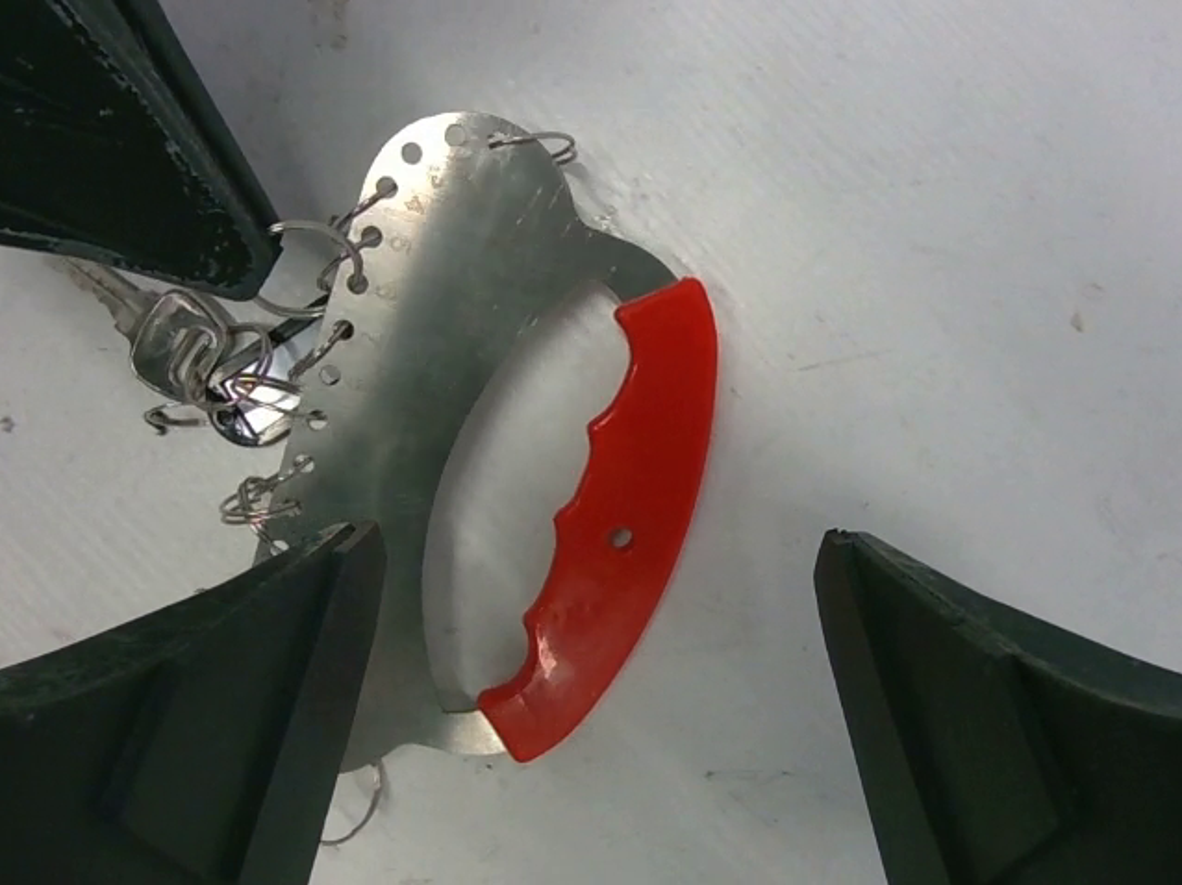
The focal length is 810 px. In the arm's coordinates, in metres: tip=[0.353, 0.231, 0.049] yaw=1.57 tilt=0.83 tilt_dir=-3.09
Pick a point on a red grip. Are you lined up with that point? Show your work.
Red grip: at (621, 526)
Going straight down, the gripper lands at: (608, 515)
Gap right in the image ≈ 0.003 m
Gap up in the image ≈ -0.002 m
Image right, in the arm's axes = (cos(yaw), sin(yaw)) = (cos(1.57), sin(1.57)) = (0.001, 1.000)
Image up, in the arm's axes = (-sin(yaw), cos(yaw)) = (-1.000, 0.001)
Move = gap right × image right + gap up × image up = 0.003 × (0.001, 1.000) + (-0.002) × (-1.000, 0.001) = (0.002, 0.003) m
Target = tip + move = (0.353, 0.231) + (0.002, 0.003) = (0.355, 0.234) m
Distance to move = √(0.002² + 0.003²) = 0.004 m
Lined up (within 0.02 m)? 0.004 < 0.02, so yes
